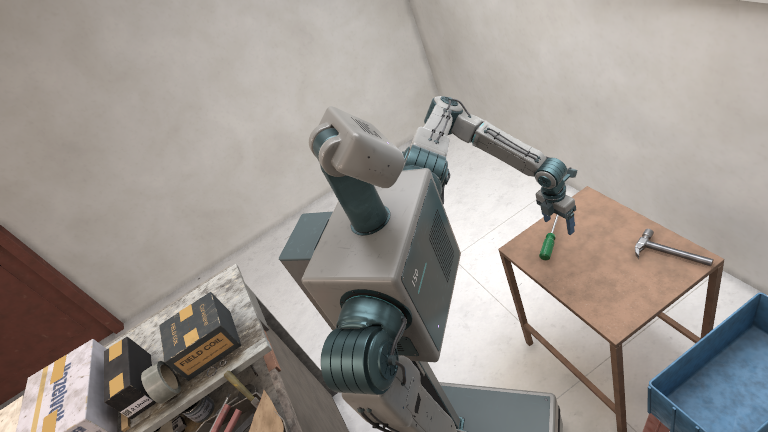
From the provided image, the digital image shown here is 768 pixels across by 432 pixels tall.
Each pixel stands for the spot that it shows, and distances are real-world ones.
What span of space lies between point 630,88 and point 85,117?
2683 millimetres

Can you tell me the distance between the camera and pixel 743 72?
1.46 metres

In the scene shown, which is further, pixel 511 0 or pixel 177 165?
pixel 177 165

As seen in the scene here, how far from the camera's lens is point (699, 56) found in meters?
1.55

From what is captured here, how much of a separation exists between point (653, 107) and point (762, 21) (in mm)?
527

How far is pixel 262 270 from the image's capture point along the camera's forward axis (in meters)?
3.12

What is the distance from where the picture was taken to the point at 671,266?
1418mm

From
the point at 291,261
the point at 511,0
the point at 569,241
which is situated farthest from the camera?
the point at 511,0

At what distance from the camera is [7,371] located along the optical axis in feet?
9.78

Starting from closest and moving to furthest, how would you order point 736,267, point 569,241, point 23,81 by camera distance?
point 569,241 < point 736,267 < point 23,81

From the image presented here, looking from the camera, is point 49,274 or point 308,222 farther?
point 49,274

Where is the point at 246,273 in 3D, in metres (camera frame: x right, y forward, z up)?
(-0.915, 3.154, -0.383)

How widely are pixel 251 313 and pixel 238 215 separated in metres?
1.91

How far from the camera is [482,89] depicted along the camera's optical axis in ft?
9.57

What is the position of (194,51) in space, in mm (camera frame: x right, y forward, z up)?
(-1061, 2654, 921)

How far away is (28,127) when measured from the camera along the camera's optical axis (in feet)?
8.10

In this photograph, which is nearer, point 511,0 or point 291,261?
point 291,261

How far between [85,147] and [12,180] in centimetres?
39.7

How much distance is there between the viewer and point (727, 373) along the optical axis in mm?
1322

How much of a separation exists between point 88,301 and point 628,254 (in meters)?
3.06

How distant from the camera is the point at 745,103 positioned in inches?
59.37

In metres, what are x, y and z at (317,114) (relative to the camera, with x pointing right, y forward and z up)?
(-0.444, 3.167, 0.678)

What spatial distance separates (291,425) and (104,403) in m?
0.53
